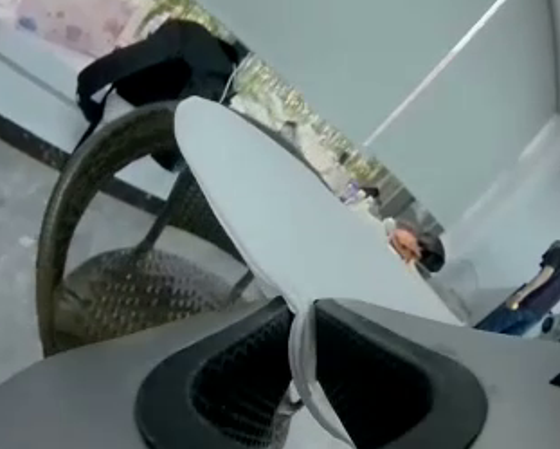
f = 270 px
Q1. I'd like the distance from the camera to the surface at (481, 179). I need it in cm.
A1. 202.7 cm from the camera.

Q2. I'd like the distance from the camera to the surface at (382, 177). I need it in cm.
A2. 172.5 cm from the camera.

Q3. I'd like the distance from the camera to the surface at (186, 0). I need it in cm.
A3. 82.9 cm from the camera.

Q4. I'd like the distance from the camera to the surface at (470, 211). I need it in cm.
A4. 228.6 cm from the camera.

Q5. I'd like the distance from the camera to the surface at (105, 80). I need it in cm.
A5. 51.3 cm from the camera.

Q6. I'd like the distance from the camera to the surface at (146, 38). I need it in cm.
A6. 53.9 cm from the camera.

